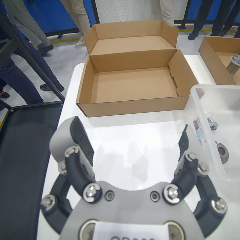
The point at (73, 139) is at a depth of 0.091 m.
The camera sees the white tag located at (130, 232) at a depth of 0.047 m.
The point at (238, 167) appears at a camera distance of 0.224 m.
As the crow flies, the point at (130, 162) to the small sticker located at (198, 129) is 0.168 m.
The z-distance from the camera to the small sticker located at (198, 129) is 0.218 m.
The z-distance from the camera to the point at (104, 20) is 1.540 m.
